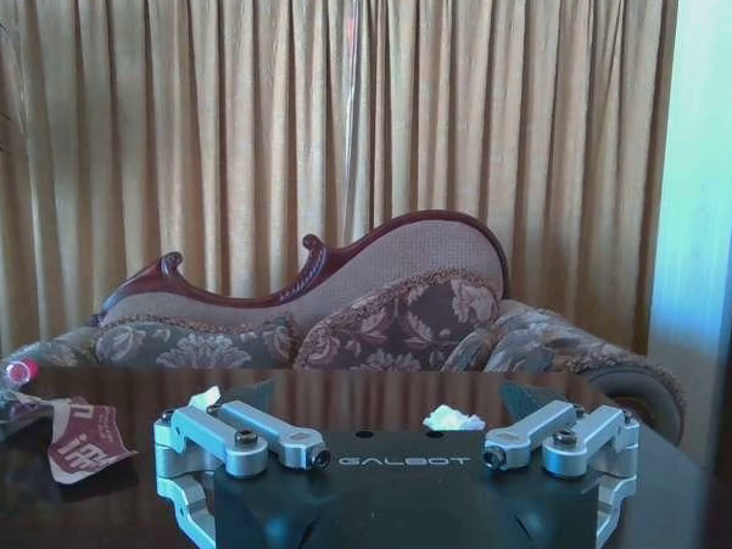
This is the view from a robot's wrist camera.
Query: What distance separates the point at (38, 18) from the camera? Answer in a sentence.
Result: It's 7.5 feet away.
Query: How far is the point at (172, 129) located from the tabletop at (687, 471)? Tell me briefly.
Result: Around 8.1 feet, point to point.
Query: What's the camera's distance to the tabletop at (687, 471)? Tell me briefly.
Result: Around 1.6 feet.
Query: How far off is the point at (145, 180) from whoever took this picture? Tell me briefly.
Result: Maybe 7.9 feet.
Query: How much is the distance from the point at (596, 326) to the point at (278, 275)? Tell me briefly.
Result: Approximately 5.7 feet.
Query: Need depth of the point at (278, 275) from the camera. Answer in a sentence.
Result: The camera is 8.2 feet from the point at (278, 275).
